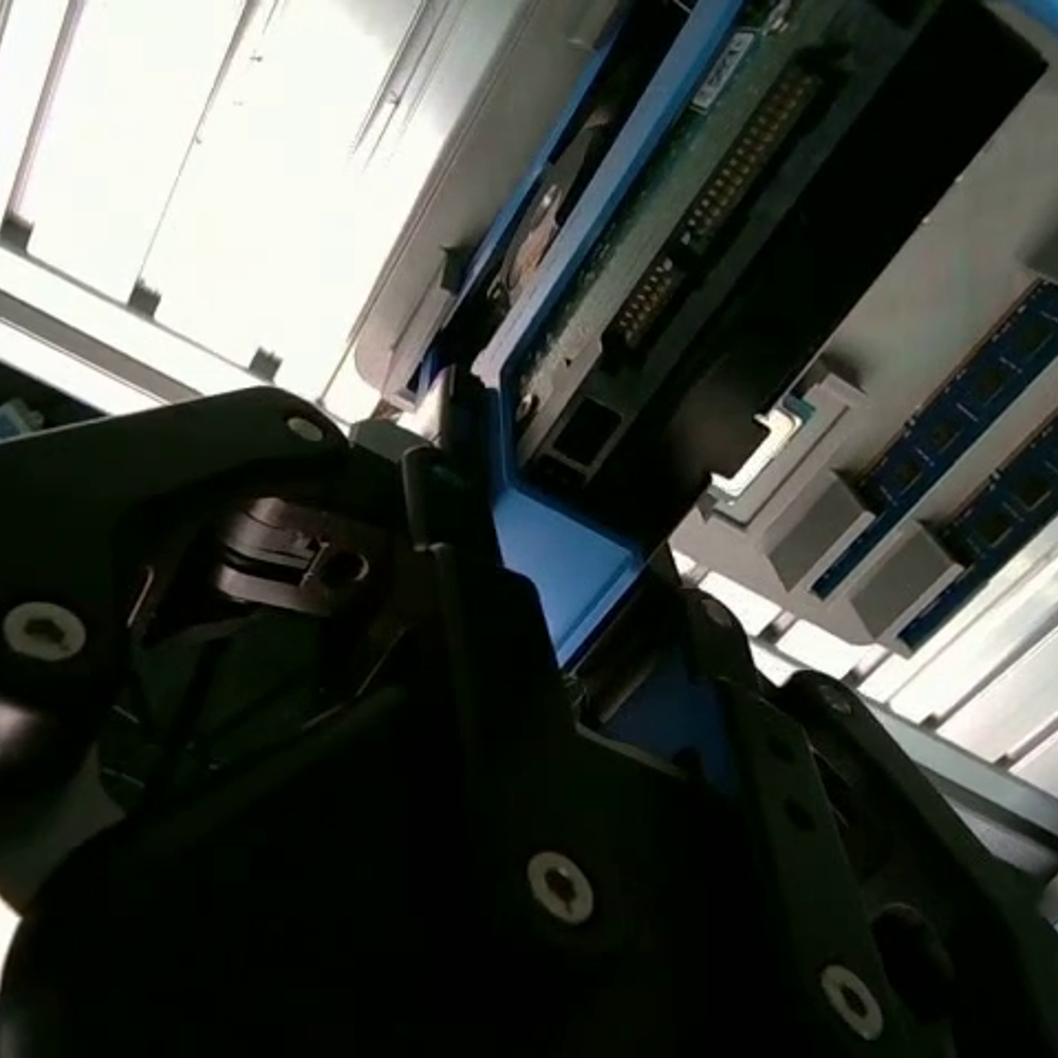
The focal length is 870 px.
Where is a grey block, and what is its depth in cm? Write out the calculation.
Location: (913, 571)
Opposite edges: (860, 619), (939, 545)
Apparent span = √((939 − 860)² + (619 − 545)²) = 108 px
Real span ≈ 3.4 cm
Distance from the camera = focal length × real span ÷ apparent span = 870 × 3.4 ÷ 108 = 27.4 cm
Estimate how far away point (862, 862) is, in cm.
9.6
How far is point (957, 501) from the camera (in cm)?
27.6
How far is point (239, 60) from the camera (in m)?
0.227
